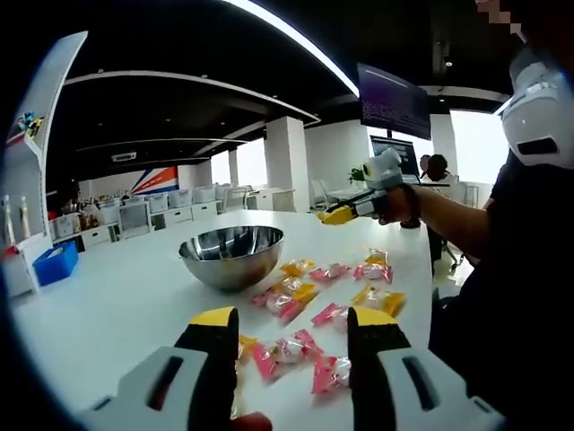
Operator: I'd like to know the distance between the spot at pixel (224, 88) and the spot at pixel (189, 282). [centimetres]
Robot: 345
Operator: depth from camera for the spot at pixel (277, 214)
[centimetres]
Robot: 107
Operator: Is the spot at pixel (321, 136) or is the spot at pixel (224, 88) the farther one from the camera?
Robot: spot at pixel (321, 136)
Operator: Which is further into the scene, the spot at pixel (226, 93) or the spot at pixel (274, 241)?
Robot: spot at pixel (226, 93)
Operator: Need depth of the spot at pixel (217, 104) from the camera. [centimetres]
Robot: 314
Operator: Let me know the depth of the spot at pixel (189, 282). [centimetres]
Robot: 34
